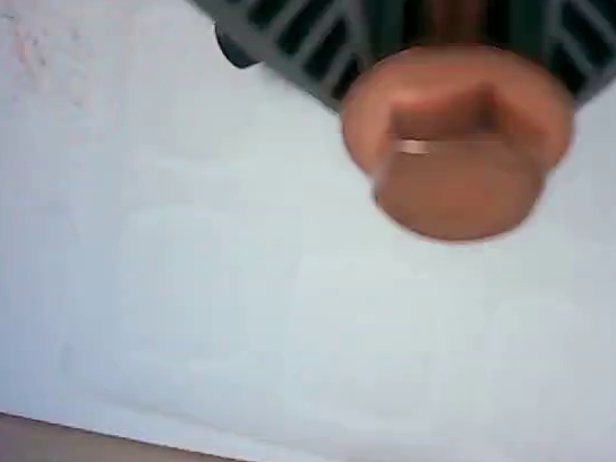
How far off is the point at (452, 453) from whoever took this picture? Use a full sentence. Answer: The point at (452, 453) has a depth from the camera of 30.4 centimetres.
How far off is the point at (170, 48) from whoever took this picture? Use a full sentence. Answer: The point at (170, 48) has a depth from the camera of 30.7 centimetres.
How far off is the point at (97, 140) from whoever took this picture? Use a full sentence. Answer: The point at (97, 140) has a depth from the camera of 29.5 centimetres.
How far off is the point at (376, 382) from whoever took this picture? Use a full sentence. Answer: The point at (376, 382) has a depth from the camera of 30.2 centimetres.
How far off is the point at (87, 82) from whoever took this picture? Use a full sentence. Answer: The point at (87, 82) has a depth from the camera of 29.8 centimetres.
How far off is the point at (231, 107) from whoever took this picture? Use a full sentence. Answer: The point at (231, 107) has a depth from the camera of 30.7 centimetres.
